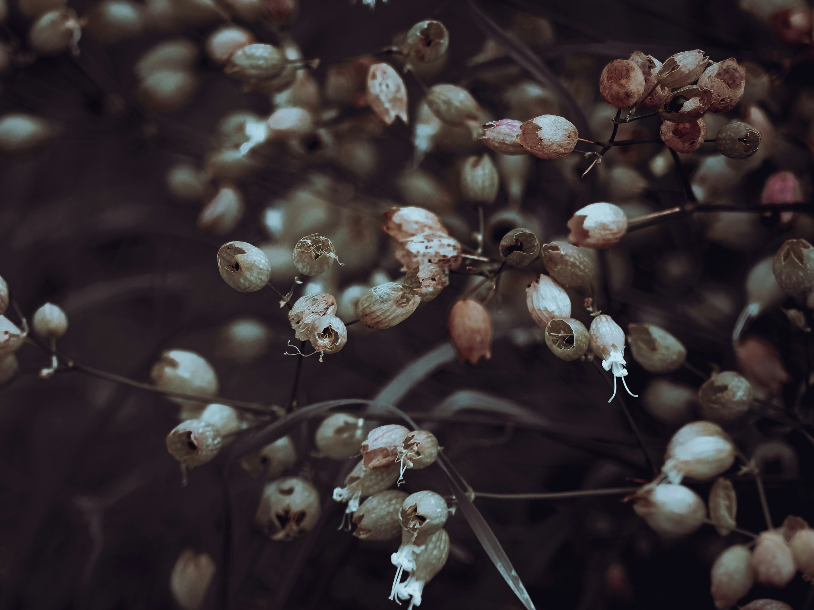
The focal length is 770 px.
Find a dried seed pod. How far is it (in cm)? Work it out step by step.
Pixel: (670, 509)
Opposite edges: (635, 502), (705, 516)
Apparent span = √((705 − 635)² + (516 − 502)²) = 71 px
Actual span ≈ 1.5 cm
Distance from the camera = focal length × actual span ÷ apparent span = 770 × 1.5 ÷ 71 = 16.3 cm
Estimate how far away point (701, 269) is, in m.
0.203
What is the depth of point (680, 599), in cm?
20.1
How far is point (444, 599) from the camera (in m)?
0.220
